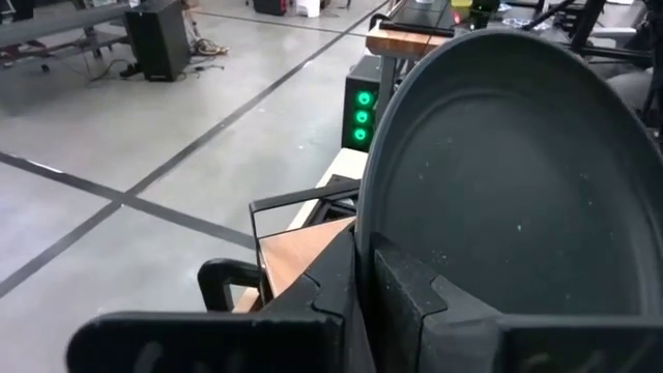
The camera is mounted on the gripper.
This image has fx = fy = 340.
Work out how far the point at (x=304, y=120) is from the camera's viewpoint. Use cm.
240.3
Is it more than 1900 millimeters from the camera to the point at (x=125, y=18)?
yes
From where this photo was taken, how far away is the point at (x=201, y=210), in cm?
167.2
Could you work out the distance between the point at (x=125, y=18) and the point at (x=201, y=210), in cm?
194.3
